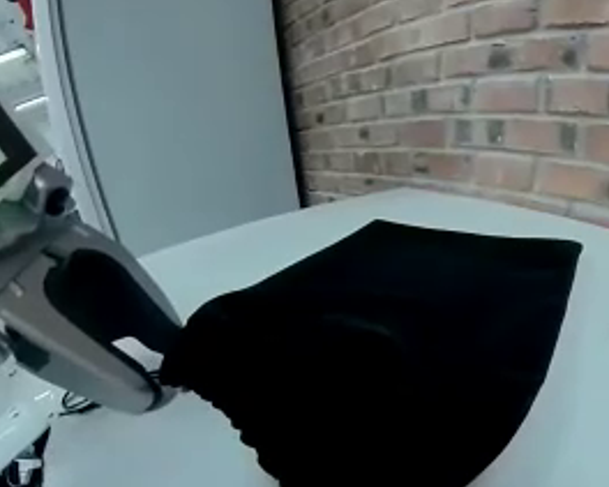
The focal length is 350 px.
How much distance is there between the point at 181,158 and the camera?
0.86 m

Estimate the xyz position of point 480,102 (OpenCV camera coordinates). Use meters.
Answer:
(0.267, -0.240, 0.527)

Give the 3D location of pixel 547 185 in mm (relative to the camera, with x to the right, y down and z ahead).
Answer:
(344, -105, 449)

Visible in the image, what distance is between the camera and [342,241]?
1.298 ft

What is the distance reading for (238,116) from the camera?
35.96 inches

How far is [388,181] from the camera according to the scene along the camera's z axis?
779 mm

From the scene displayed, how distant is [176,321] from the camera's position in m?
0.23

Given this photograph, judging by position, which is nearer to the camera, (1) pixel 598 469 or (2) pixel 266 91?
(1) pixel 598 469

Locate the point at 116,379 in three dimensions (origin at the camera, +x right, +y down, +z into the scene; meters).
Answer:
(-0.105, 0.067, 0.173)

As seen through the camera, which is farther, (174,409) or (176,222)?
(176,222)

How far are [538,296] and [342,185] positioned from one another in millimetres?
765

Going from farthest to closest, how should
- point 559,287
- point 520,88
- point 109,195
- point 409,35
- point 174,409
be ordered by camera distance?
point 109,195 > point 409,35 > point 520,88 > point 559,287 > point 174,409

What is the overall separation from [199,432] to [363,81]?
77.8 cm

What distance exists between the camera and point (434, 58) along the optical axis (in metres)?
0.59

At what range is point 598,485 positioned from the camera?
0.264ft

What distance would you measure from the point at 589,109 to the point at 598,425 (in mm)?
440

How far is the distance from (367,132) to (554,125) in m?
0.43

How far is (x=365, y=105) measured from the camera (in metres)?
0.79

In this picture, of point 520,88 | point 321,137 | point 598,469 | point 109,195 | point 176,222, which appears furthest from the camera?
point 321,137

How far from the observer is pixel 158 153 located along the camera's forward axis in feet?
2.74

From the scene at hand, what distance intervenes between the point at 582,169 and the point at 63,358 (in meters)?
0.57

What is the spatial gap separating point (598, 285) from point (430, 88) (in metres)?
0.49

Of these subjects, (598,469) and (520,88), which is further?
(520,88)
